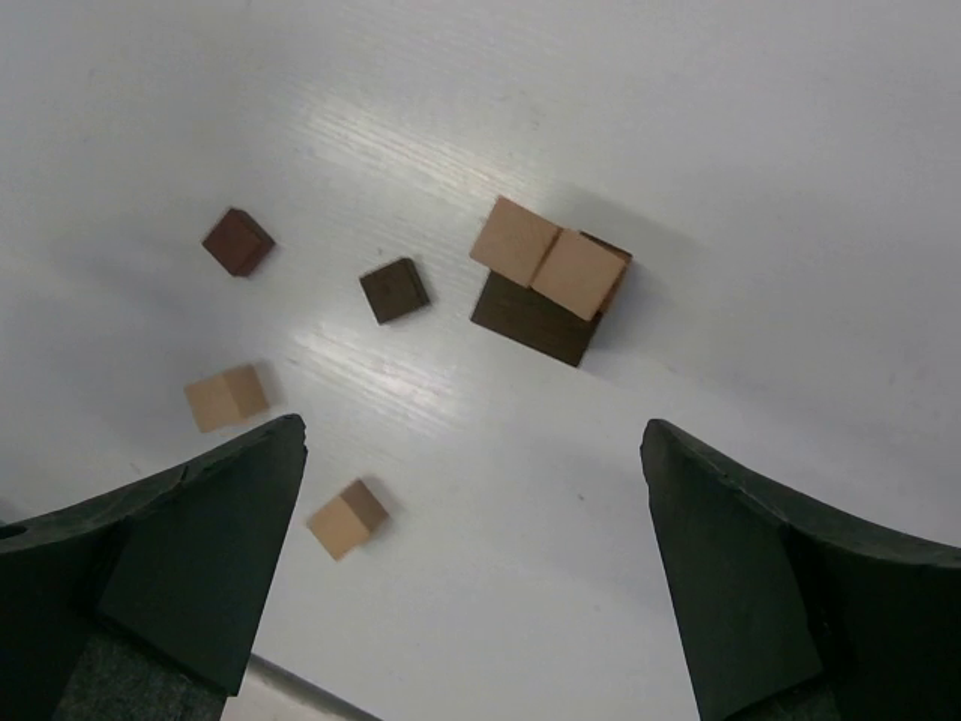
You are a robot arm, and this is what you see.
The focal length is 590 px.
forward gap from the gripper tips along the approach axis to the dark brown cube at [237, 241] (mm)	188
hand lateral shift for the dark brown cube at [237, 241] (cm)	14 to the left
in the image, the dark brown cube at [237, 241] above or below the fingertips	above
